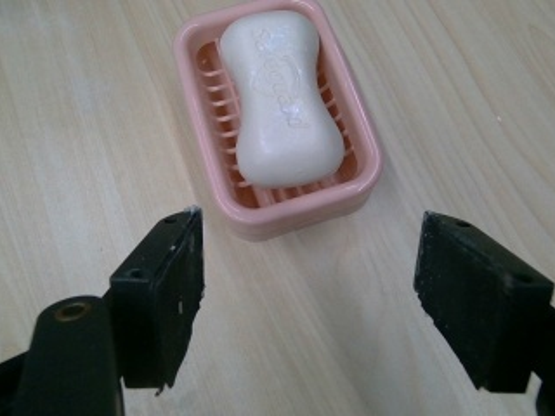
Q: Length of the straight line joining the pink slatted soap dish seen at x=203, y=52 and pixel x=186, y=181?
A) 315mm
B) 69mm
C) 190mm
D) 115mm
A: B) 69mm
Q: Tell me how far into the scene the pink slatted soap dish seen at x=203, y=52 sits, measured from the camera.
A) 748mm
B) 198mm
C) 385mm
A: B) 198mm
Q: Distance of pixel x=410, y=236 from the lens?
A) 29mm
B) 107mm
C) 203mm
D) 56mm
A: C) 203mm
Q: Give the depth of pixel x=82, y=283 relative to the camera.
A) 197mm
B) 396mm
C) 49mm
D) 98mm
A: A) 197mm
Q: Where along the depth axis is pixel x=359, y=361, counting from the camera?
A) 712mm
B) 365mm
C) 1389mm
D) 187mm
A: D) 187mm
Q: Pixel x=127, y=181 to pixel x=129, y=16, how far?
A) 70mm
B) 179mm
C) 112mm
A: C) 112mm
